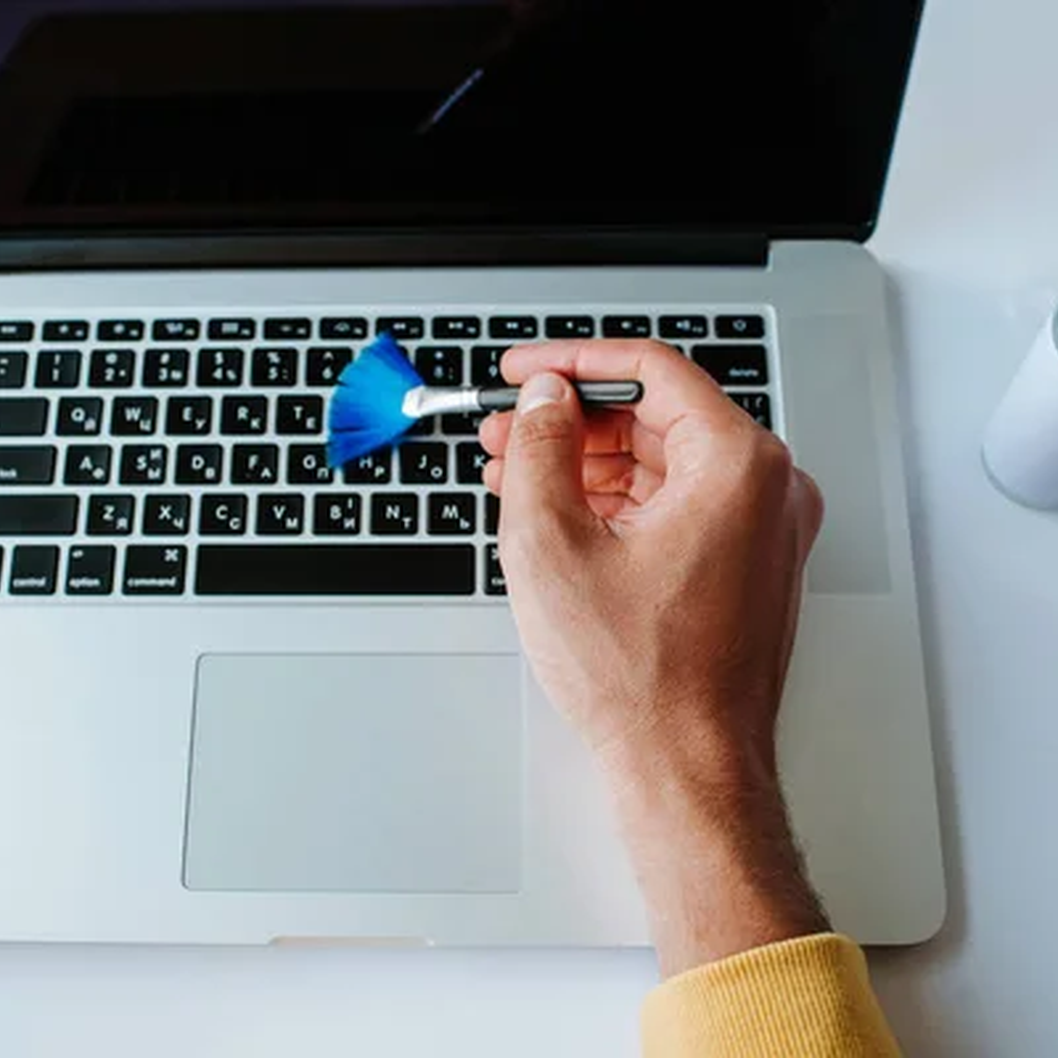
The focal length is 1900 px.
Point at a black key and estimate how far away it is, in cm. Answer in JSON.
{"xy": [334, 569], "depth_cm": 63.0}
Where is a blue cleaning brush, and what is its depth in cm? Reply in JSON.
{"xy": [411, 398], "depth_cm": 63.3}
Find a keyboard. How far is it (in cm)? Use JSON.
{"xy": [252, 450], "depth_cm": 64.2}
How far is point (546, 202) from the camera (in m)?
0.65
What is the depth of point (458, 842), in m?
0.60
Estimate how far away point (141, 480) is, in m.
0.64
